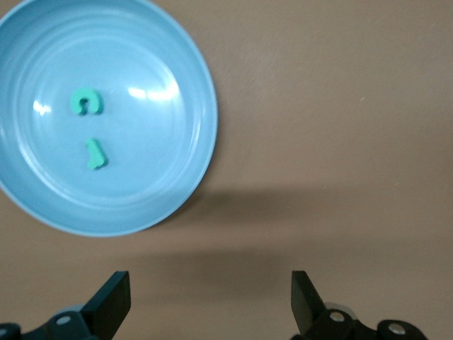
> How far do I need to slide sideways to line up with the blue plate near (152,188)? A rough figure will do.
Left: 57 mm
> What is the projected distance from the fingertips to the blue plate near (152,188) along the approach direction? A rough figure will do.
82 mm
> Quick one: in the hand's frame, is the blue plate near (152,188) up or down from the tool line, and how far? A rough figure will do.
Up: 41 mm
